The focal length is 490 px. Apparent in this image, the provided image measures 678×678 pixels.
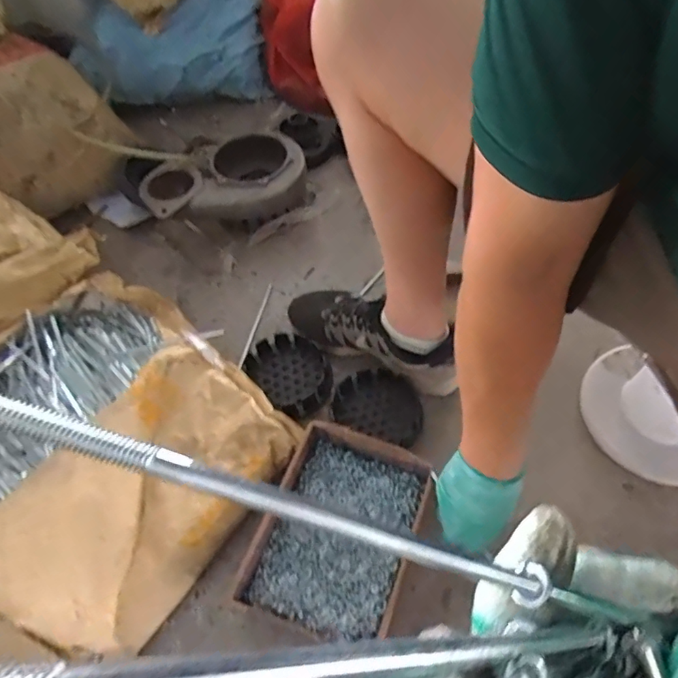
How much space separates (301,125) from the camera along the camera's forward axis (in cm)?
101.1

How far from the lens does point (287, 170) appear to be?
85.6 centimetres

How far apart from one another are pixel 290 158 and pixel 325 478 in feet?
1.784

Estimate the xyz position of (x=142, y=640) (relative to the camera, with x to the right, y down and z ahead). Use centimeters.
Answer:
(-22.3, 34.4, 55.6)

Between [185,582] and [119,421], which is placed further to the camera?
[119,421]

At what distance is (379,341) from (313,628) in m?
0.358

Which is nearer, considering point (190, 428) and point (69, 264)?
point (190, 428)

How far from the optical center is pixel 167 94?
3.485ft

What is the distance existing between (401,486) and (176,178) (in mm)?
647

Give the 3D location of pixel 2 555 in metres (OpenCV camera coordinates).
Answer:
(-0.340, 0.220, 0.506)

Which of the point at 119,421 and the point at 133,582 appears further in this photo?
the point at 119,421

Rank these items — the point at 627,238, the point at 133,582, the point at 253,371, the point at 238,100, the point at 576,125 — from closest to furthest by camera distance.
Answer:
the point at 576,125
the point at 627,238
the point at 133,582
the point at 253,371
the point at 238,100

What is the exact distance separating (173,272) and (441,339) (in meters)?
0.495

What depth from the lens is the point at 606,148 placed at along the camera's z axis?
0.257 metres

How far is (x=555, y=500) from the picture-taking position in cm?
64.8

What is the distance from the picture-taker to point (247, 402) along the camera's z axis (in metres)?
0.670

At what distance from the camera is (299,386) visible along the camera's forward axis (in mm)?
743

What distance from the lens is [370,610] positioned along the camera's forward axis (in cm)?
54.5

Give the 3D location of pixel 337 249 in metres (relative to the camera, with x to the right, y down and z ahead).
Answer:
(-0.001, -0.159, 0.884)

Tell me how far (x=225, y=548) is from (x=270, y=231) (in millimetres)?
543

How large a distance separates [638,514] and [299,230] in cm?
70.3

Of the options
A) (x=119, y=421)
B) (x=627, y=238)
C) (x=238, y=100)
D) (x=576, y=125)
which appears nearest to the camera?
(x=576, y=125)

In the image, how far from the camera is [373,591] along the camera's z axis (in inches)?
21.96
